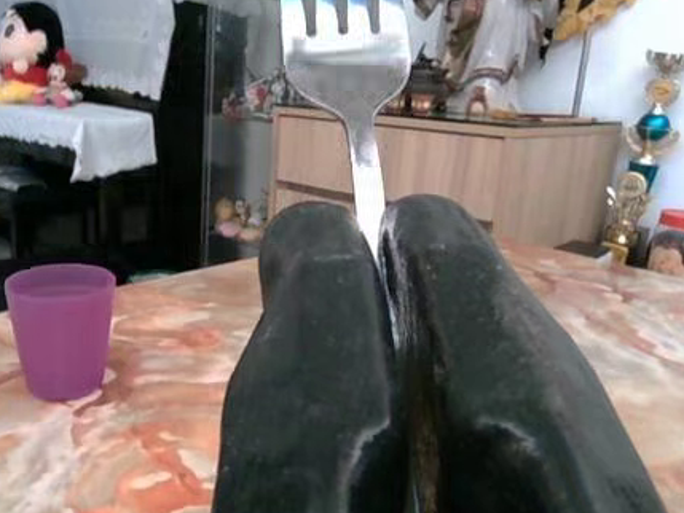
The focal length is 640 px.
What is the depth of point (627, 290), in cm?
92.2
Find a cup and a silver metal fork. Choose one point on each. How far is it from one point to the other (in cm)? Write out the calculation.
Cup: at (59, 303), depth ~ 43.1 cm
Silver metal fork: at (351, 72), depth ~ 11.6 cm
Difference across the image ~ 18.0 cm
Depth difference = 43.1 - 11.6 = 31.5 cm
Total distance = sqrt(difference across the image**2 + depth difference**2) = sqrt(18.0**2 + 31.5**2) = 36.3 cm
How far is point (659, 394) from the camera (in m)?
0.557
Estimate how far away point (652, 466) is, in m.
0.446
